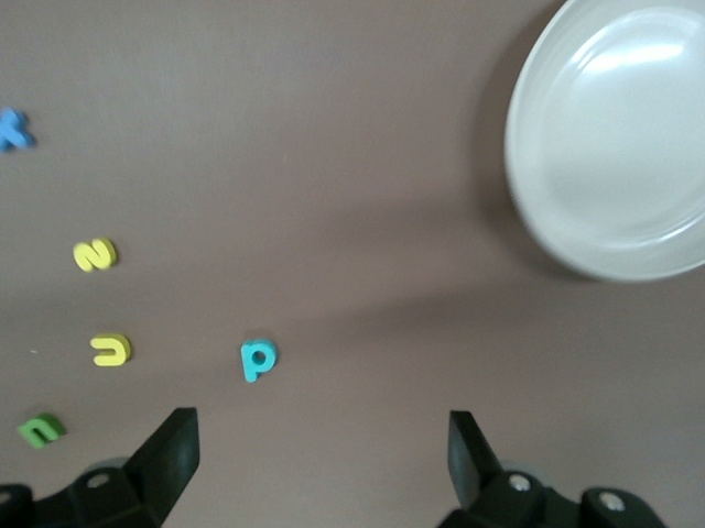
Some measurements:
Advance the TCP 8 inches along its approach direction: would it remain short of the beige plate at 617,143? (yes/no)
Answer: No
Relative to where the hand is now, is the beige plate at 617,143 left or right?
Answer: It's right for the beige plate at 617,143.
